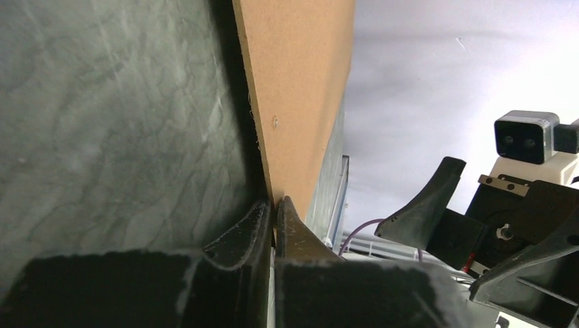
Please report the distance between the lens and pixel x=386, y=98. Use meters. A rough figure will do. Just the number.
0.46
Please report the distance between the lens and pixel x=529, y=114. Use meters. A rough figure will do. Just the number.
0.26
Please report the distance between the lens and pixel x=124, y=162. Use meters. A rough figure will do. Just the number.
0.07
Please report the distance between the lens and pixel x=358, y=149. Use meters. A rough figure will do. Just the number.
0.56
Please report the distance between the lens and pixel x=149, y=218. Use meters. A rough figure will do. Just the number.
0.08
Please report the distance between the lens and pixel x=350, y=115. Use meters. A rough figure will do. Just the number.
0.51
